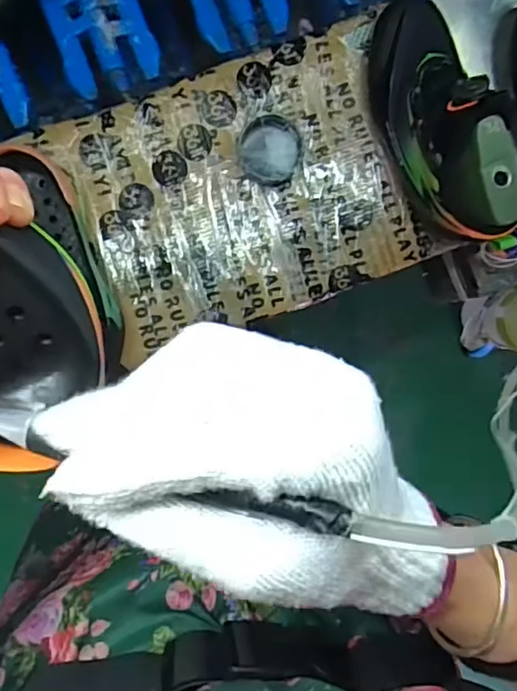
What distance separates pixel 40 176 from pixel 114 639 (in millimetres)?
401

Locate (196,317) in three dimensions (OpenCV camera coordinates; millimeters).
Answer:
(-61, -27, 561)

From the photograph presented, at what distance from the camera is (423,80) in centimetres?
50.9

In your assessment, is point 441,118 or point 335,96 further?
point 335,96

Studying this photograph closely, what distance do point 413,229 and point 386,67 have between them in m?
0.152

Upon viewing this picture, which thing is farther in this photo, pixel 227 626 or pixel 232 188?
pixel 232 188

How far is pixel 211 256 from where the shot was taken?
563mm

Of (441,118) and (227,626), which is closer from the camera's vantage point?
(227,626)

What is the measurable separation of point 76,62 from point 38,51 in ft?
0.602

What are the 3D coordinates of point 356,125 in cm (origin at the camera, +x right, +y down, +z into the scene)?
(9.7, -21.7, 56.5)

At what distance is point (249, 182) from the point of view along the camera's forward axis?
0.558 m

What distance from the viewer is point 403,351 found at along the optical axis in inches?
47.21

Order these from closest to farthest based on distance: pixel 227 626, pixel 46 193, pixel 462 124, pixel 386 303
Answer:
pixel 227 626 → pixel 462 124 → pixel 46 193 → pixel 386 303

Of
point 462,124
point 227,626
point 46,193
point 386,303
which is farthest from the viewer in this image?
point 386,303

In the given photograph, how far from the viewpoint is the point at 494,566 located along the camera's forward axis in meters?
0.255

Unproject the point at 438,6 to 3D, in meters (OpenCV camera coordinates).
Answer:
(0.175, -0.328, 0.556)

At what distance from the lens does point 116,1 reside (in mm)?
573

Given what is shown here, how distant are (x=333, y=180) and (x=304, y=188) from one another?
0.030 meters

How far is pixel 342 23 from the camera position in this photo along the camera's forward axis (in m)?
0.554

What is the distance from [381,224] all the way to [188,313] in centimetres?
21.2

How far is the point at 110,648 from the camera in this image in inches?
12.46

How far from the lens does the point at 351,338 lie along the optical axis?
1.211 metres

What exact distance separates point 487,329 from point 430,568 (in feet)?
1.669
